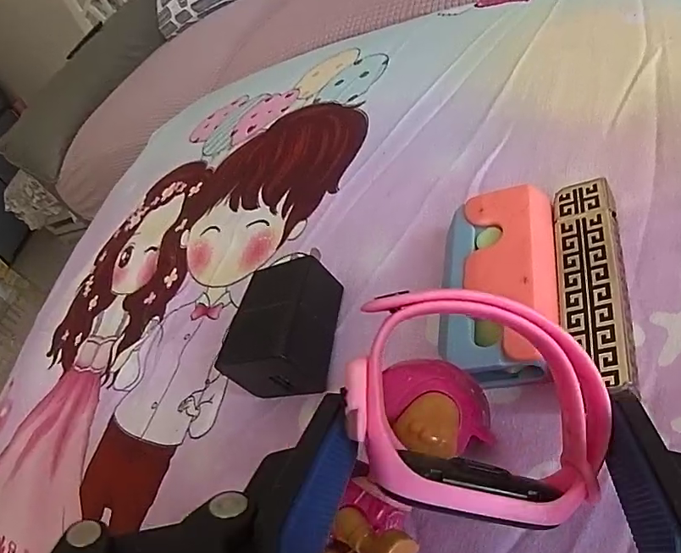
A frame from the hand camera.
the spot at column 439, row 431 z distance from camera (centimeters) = 12.9
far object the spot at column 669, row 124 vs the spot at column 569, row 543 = spot at column 669, row 124
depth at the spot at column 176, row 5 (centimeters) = 106.7
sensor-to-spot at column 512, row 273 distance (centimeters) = 16.1
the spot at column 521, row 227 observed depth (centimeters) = 16.9
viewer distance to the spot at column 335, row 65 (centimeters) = 38.9
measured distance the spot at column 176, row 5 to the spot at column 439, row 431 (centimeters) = 122.7
